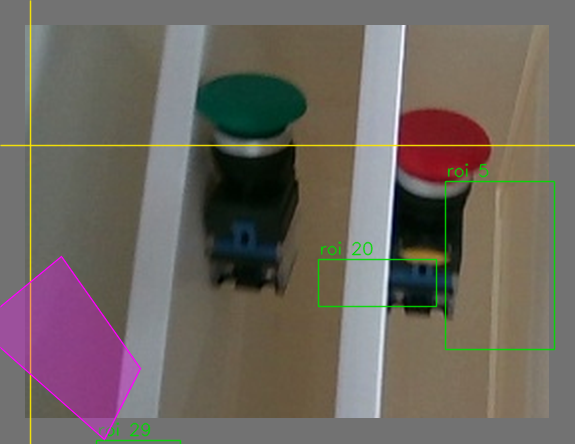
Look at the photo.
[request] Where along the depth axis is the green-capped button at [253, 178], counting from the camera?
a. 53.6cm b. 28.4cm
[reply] b
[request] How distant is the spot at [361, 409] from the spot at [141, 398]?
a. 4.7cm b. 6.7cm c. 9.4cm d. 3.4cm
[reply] b
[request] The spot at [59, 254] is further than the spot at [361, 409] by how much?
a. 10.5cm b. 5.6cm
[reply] a
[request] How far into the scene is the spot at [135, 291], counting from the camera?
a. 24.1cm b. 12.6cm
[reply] a
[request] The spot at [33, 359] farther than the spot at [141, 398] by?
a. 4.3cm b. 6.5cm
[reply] b
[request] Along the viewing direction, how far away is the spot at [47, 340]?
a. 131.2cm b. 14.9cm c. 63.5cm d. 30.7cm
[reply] d
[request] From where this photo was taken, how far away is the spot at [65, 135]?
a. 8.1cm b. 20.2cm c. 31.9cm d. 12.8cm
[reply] c
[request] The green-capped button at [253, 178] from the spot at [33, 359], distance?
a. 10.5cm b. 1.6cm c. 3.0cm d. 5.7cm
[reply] a
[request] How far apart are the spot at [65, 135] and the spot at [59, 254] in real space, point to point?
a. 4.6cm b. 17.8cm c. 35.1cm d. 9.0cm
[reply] a
